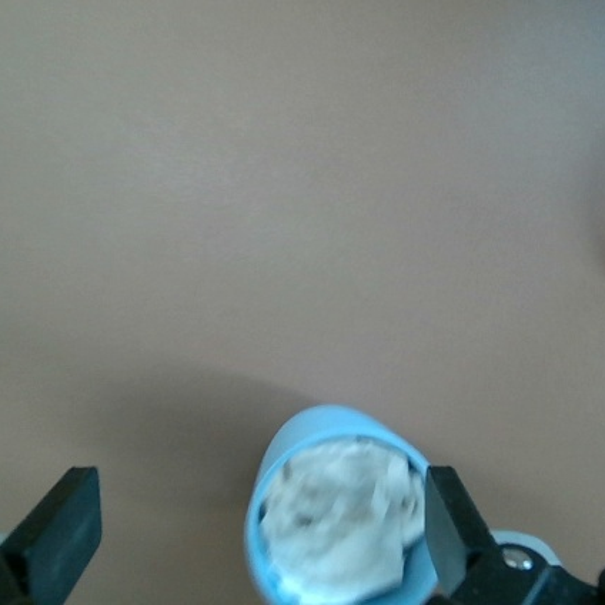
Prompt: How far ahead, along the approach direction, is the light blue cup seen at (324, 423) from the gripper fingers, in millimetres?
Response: 87 mm

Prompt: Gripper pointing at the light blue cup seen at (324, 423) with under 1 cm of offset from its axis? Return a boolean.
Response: False

